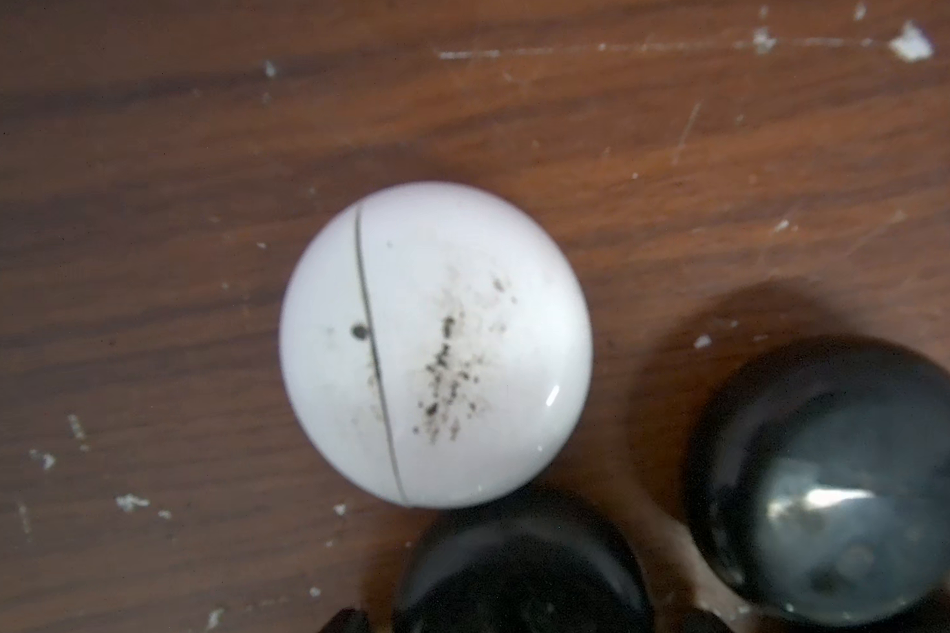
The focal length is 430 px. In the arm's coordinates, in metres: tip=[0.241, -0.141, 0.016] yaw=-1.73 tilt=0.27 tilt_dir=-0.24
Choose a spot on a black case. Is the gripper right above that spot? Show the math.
Black case: pixel (522, 597)
Where the gripper would land: (520, 611)
Gap right in the image ≈ 0.000 m
Gap up in the image ≈ 0.018 m
Image right, in the arm's axes = (cos(yaw), sin(yaw)) = (cos(-1.73), sin(-1.73)) = (-0.159, -0.987)
Image up, in the arm's axes = (-sin(yaw), cos(yaw)) = (0.987, -0.159)
Move = gap right * image right + gap up * image up = 0.000 * (-0.159, -0.987) + 0.018 * (0.987, -0.159) = (0.018, -0.003) m
New position = tip + move = (0.241, -0.141) + (0.018, -0.003) = (0.259, -0.144) m
Length of the move = sqrt(0.018^2 + (-0.003)^2) = 0.018 m
Lined up (within 0.02 m)? 0.018 < 0.02, so yes
